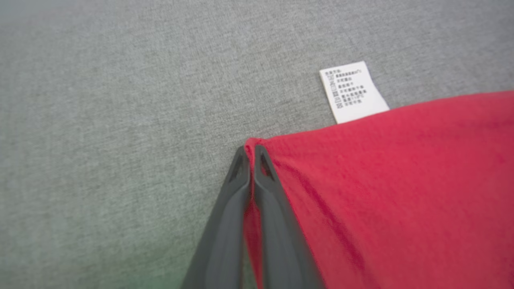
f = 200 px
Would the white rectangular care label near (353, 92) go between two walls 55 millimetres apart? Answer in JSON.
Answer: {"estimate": true}
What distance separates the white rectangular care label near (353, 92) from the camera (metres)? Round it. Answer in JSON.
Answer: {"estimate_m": 0.10}
